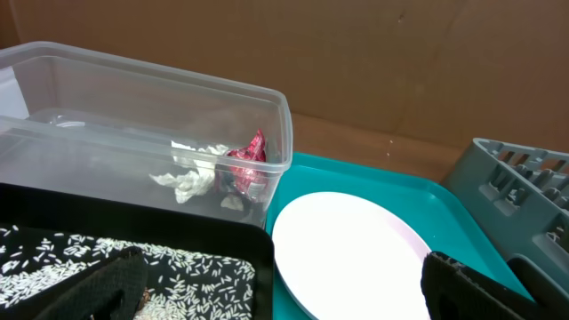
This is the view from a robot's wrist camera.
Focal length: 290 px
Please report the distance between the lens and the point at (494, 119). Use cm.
64.5
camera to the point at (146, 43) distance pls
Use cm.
54.8
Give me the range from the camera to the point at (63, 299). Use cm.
6.1
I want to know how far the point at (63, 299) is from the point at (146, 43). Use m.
0.591
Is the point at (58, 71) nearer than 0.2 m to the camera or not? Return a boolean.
False
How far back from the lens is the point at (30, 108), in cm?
32.6
